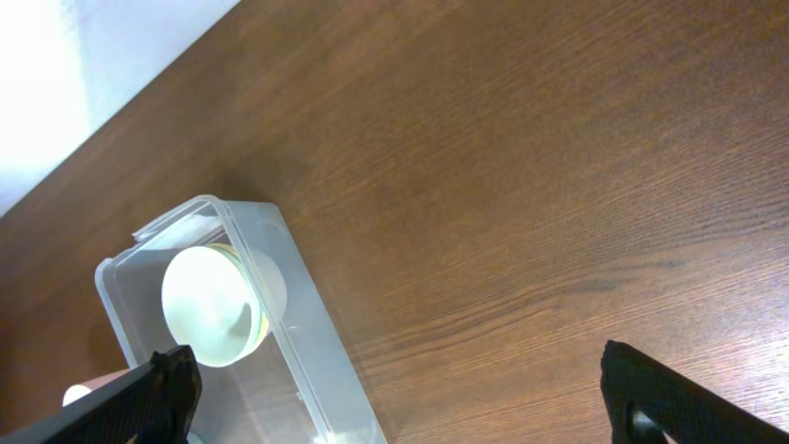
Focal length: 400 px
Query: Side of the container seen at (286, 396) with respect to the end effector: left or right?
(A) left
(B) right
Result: A
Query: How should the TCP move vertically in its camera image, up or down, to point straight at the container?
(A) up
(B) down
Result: B
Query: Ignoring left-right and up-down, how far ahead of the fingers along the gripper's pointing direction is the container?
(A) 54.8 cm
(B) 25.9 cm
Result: B
